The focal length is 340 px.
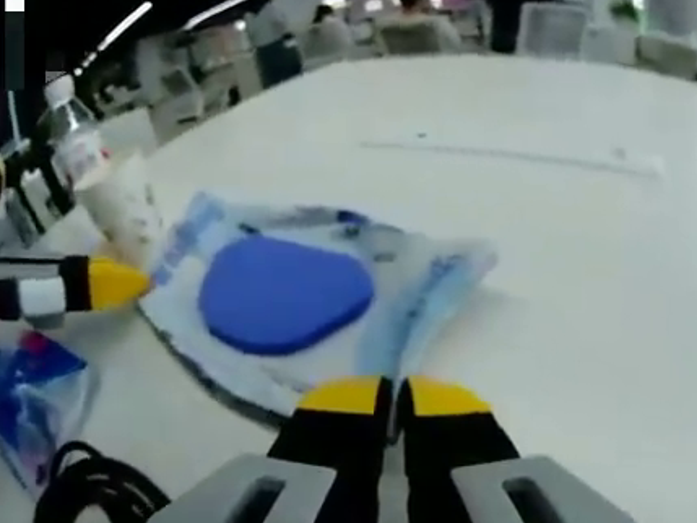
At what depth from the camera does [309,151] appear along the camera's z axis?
35.9cm

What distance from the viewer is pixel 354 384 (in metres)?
0.100

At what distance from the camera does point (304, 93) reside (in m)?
0.632

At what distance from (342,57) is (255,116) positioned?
7.571 feet

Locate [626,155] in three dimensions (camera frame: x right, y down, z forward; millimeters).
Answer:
(253, -92, 228)

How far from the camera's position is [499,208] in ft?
0.695

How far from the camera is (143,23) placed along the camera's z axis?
3612 millimetres

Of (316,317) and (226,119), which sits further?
(226,119)

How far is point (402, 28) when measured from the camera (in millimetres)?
1754

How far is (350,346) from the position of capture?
15.2cm

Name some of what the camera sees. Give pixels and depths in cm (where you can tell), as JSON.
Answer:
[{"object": "white table", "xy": [634, 301], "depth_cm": 12.8}, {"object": "black cable", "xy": [90, 520]}]

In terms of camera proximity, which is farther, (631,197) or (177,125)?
(177,125)

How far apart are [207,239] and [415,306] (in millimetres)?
161

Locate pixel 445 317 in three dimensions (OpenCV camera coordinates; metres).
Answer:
(0.041, 0.025, 0.143)

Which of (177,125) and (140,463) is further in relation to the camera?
(177,125)

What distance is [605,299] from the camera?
136 mm

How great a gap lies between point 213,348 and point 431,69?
2.233 ft

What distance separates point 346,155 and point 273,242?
0.511 feet
